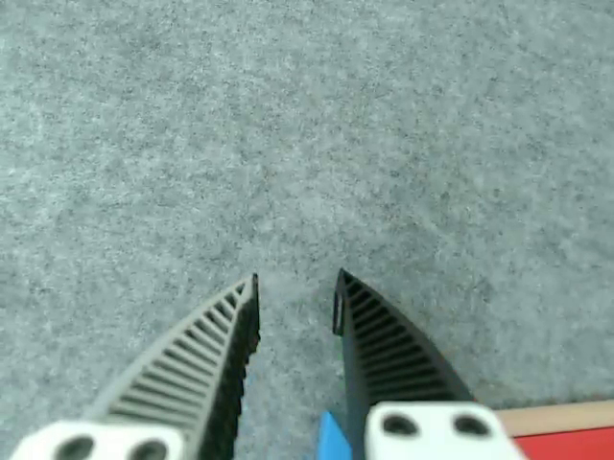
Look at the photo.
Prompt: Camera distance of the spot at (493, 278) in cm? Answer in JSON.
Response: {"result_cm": 21.9}

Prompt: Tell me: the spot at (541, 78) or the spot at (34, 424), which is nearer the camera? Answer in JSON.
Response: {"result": "spot at (34, 424)"}

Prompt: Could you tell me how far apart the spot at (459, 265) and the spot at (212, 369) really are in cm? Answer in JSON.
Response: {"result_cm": 16.0}

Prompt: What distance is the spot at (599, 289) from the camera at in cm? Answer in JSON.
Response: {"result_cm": 22.5}

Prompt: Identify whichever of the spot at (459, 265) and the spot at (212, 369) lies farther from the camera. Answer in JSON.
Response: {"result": "spot at (459, 265)"}

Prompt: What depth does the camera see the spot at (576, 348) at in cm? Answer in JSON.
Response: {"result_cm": 21.4}

